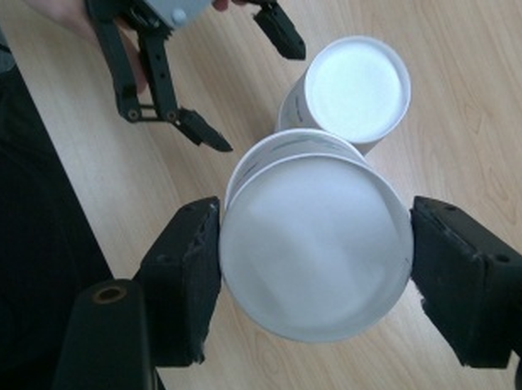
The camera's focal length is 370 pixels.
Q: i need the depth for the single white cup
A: approx. 9.3 centimetres
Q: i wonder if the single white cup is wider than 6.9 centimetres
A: no
